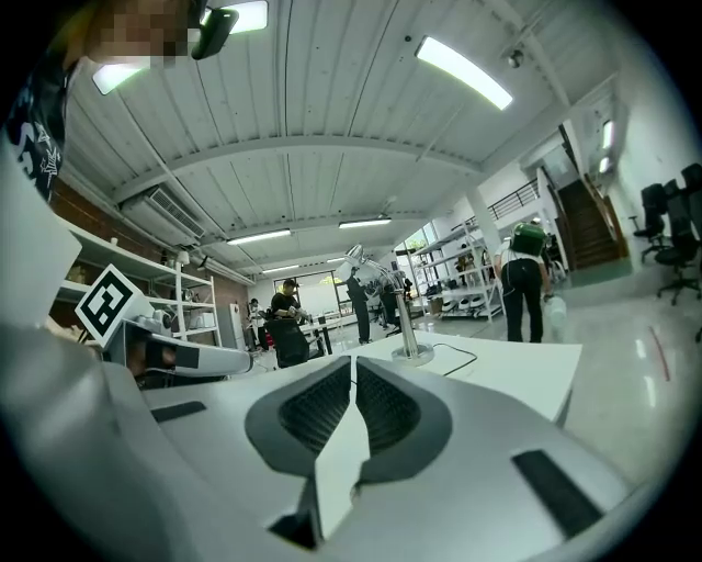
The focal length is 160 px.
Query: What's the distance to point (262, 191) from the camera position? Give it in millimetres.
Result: about 2157 mm
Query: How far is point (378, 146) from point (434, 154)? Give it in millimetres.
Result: about 947 mm
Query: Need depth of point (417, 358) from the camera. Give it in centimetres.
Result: about 46.7 cm
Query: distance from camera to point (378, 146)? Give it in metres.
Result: about 1.684 m
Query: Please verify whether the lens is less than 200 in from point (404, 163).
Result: yes
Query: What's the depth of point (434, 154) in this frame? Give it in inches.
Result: about 76.8 in
